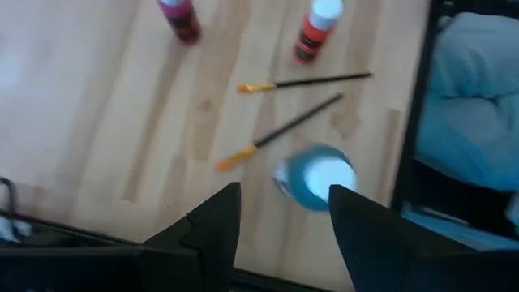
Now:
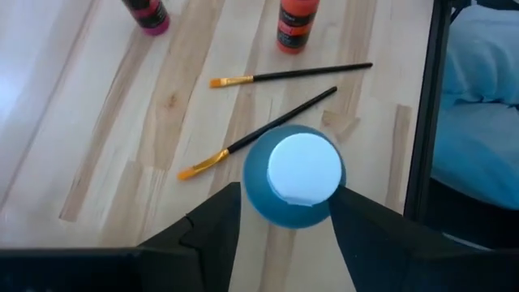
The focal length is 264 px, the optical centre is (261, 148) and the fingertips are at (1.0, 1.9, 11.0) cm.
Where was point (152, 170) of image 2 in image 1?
[194, 163]
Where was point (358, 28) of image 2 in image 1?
[362, 41]
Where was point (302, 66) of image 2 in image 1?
[314, 74]
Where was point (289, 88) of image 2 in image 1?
[304, 93]
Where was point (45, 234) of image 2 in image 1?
[111, 211]
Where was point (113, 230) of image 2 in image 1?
[166, 210]
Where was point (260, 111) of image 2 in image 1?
[280, 113]
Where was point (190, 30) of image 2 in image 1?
[221, 41]
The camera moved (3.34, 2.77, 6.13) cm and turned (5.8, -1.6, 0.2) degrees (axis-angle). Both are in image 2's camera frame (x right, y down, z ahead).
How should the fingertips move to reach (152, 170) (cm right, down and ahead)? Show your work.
Same point in image 1: (194, 163)
Lens distortion: small
Without the rotation = (194, 163) rotated by (-5.8, 1.6, -0.2) degrees = (201, 190)
Parallax in x = 201 - 152 = 49 px
Pixels from centre = 201 - 261 = -60 px
Depth = (focal length * move right - pixels from centre * move ahead) / parallax = (264 * 3.34 - (-60) * 6.13) / 49 = (881.76 - (-367.8)) / 49 = 1249.56 / 49 = 25.5 cm
Right of the camera = (x - centre x) * depth / focal length = (152 - 261) * 25.5 / 264 = -10.5 cm
Down from the camera = (y - centre y) * depth / focal length = (170 - 148) * 25.5 / 264 = 2.1 cm
Offset = (right, down, depth) - fingertips = (-10.5, 2.1, 25.5) - (1.0, 1.9, 11.0) = (-11.5, 0.2, 14.5) cm
Would the fingertips close on that exact spot? no
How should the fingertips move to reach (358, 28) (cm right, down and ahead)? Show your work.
Same point in image 1: (362, 41)
Lens distortion: small
Without the rotation = (362, 41) rotated by (-5.8, 1.6, -0.2) degrees = (367, 70)
Parallax in y = 70 - 28 = 42 px
Pixels from centre = 70 - 148 = -78 px
Depth = (focal length * move down - pixels from centre * move ahead) / parallax = (264 * 2.77 - (-78) * 6.13) / 42 = (731.28 - (-478.14)) / 42 = 1209.42 / 42 = 28.8 cm
Right of the camera: about 10.7 cm
Down from the camera: about -13.2 cm
Offset = (right, down, depth) - fingertips = (10.7, -13.2, 28.8) - (1.0, 1.9, 11.0) = (9.7, -15.1, 17.8) cm
Would the fingertips close on that exact spot? no
